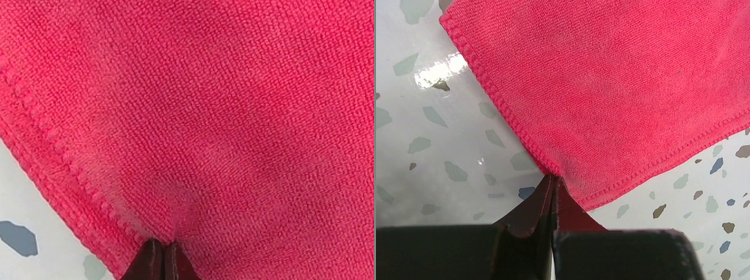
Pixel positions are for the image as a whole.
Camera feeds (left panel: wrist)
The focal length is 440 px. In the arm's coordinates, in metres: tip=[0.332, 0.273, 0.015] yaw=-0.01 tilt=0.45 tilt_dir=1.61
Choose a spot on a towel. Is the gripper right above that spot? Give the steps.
Towel: at (303, 92)
Spot straight below the gripper: (163, 250)
Offset right in the picture ≈ 0.040 m
Offset up in the picture ≈ 0.054 m
Picture right, in the arm's axes = (cos(yaw), sin(yaw)) = (cos(-0.01), sin(-0.01)) = (1.000, -0.010)
Picture up, in the arm's axes = (-sin(yaw), cos(yaw)) = (0.010, 1.000)
Move = offset right × picture right + offset up × picture up = 0.040 × (1.000, -0.010) + 0.054 × (0.010, 1.000) = (0.041, 0.054) m
Goal = tip + move = (0.332, 0.273) + (0.041, 0.054) = (0.373, 0.327) m
Distance to move = √(0.041² + 0.054²) = 0.068 m
Lined up (within 0.02 m)? 0.068 ≥ 0.02, so no
